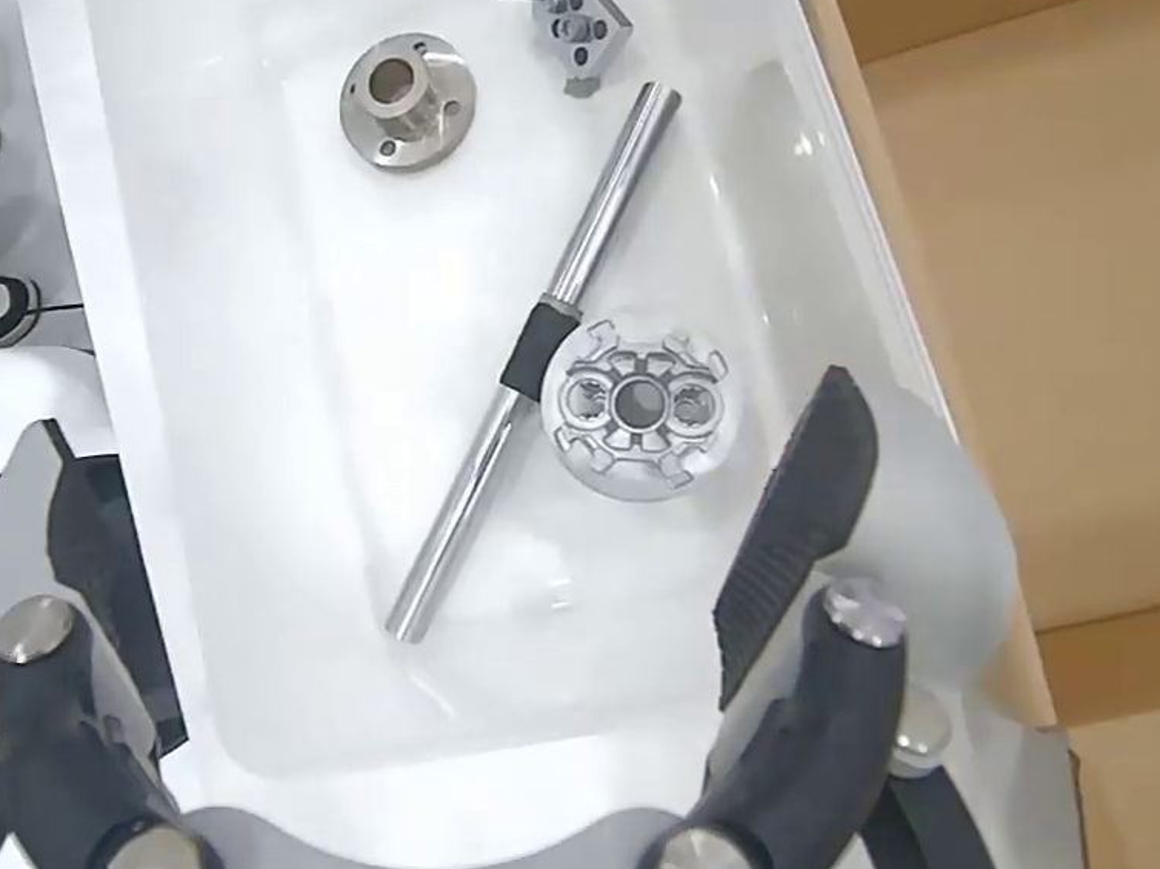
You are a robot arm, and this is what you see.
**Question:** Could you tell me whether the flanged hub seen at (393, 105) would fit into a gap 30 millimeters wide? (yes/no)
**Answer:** no

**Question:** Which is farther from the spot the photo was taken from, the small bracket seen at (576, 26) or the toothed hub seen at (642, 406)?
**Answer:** the small bracket

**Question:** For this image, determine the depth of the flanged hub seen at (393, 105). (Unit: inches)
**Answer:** 11.6 inches

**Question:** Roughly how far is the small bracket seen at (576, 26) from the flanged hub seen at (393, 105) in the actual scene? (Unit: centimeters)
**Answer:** 7.7 centimeters

